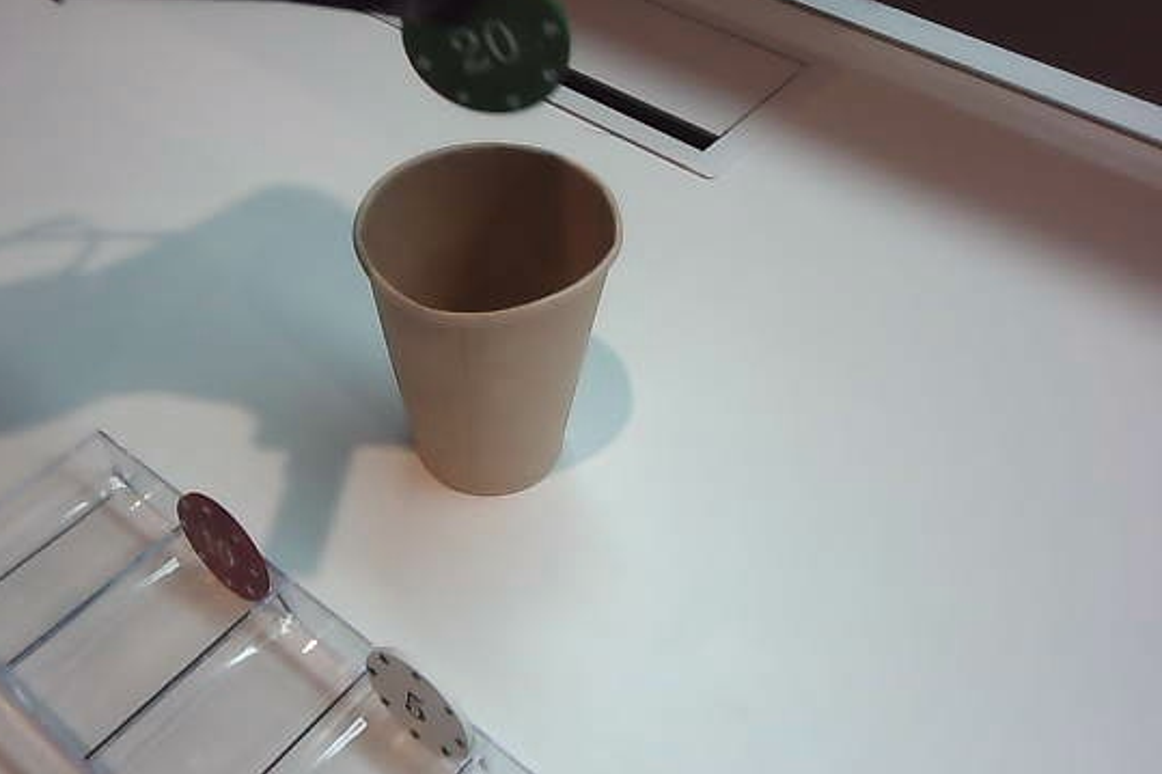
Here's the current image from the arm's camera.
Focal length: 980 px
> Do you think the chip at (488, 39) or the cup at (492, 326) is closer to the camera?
the chip
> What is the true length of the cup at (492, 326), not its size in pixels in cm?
I'd say 10.6 centimeters.
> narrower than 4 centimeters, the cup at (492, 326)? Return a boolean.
False
